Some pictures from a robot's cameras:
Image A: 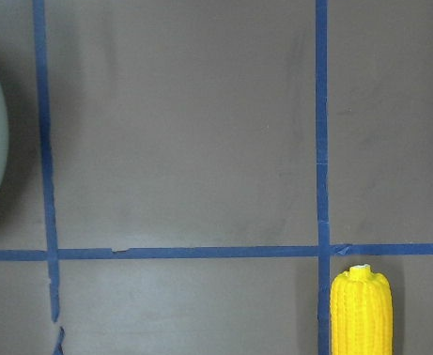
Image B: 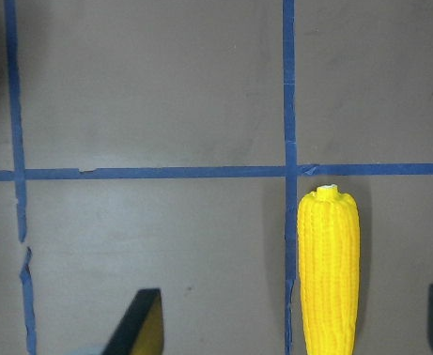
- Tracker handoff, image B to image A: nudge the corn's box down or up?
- down
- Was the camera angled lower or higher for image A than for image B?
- higher
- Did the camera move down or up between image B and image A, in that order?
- up
